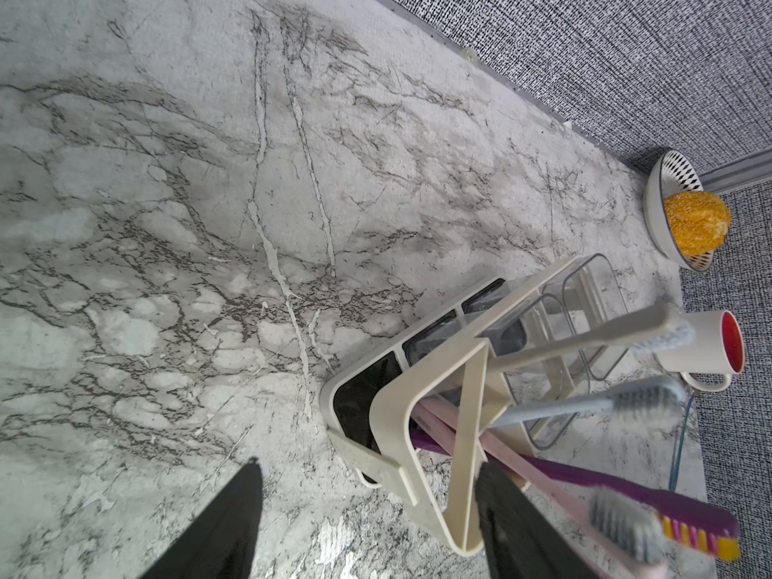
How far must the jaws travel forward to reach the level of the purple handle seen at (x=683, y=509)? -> Approximately 0.023 meters
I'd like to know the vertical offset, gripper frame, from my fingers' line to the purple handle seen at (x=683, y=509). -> Down 0.053 meters
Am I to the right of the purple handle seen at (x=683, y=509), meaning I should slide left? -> No
